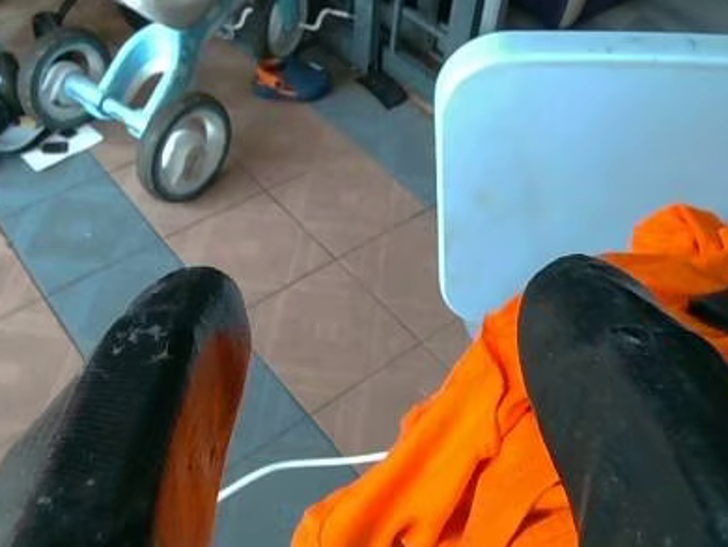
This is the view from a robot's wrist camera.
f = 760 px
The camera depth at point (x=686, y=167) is 38.8 centimetres.
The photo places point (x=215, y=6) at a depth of 116.5 centimetres.
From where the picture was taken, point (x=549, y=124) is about 37.6 centimetres away.
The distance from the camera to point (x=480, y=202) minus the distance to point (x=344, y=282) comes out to -67.6 centimetres.
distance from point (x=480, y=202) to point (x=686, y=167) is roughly 10.5 centimetres
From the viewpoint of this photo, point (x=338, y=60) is 139.9 centimetres away.
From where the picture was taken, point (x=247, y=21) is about 133.5 centimetres away.
